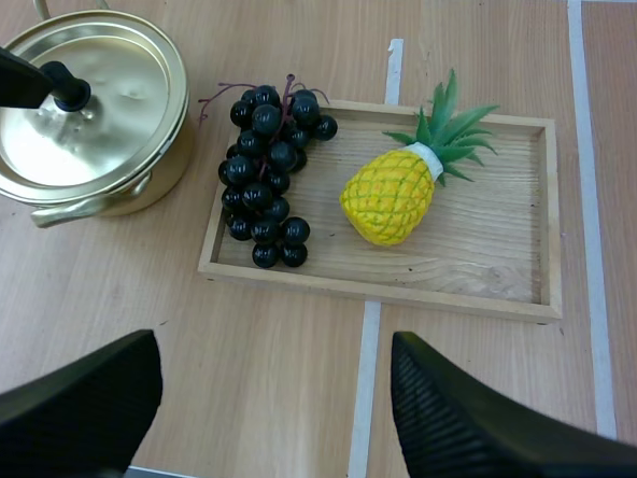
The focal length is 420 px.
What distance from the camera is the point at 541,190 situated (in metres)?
0.320

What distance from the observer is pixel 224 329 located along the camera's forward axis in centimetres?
32.3

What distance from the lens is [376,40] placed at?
1.295 feet

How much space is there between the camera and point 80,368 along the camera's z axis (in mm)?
87

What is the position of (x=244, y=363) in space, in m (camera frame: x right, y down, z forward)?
(-0.055, 0.093, 0.313)

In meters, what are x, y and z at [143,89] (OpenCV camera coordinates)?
(-0.132, -0.112, 0.313)

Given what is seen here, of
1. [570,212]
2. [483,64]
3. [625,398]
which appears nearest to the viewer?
[625,398]

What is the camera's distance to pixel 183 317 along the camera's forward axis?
32.8 centimetres

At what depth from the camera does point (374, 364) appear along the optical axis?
0.305 metres

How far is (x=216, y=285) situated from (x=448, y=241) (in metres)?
0.185

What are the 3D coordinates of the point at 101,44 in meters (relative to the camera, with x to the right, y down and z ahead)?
(-0.172, -0.154, 0.328)

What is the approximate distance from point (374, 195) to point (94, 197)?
0.181 meters

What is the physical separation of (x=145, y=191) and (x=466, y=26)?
1.077ft

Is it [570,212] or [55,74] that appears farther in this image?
[570,212]

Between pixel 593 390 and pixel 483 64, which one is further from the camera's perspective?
pixel 483 64

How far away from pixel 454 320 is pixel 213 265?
18.5 cm

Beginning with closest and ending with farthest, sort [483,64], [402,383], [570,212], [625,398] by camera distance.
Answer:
[402,383], [625,398], [570,212], [483,64]

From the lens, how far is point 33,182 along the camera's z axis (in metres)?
0.296

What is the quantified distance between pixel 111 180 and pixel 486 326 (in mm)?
287

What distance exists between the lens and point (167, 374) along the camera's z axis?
31.5 centimetres

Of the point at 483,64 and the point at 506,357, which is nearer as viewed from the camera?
the point at 506,357

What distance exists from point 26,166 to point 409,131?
293 millimetres

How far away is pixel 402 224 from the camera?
0.917ft
